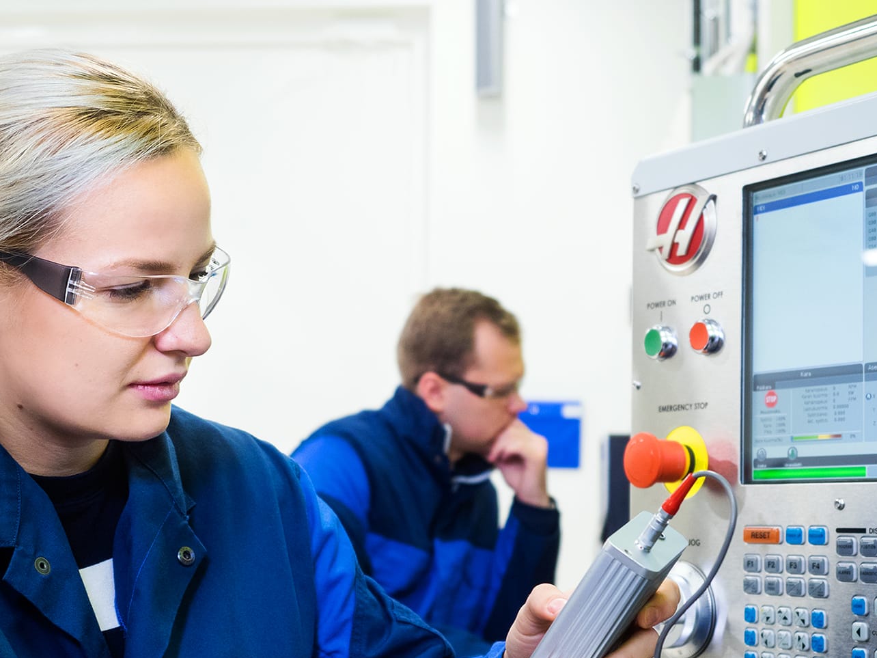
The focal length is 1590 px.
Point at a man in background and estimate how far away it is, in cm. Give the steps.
Pixel: (444, 473)
Edges: (437, 288), (458, 653)
Apparent size = √((458 - 437)² + (653 - 288)²) = 366 px
Physical size ≈ 51.0 cm
Depth = focal length × physical size / apparent size = 1590 × 51.0 / 366 = 221.6 cm
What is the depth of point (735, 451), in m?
0.999
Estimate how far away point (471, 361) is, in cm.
222.4
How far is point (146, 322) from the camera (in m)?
1.047
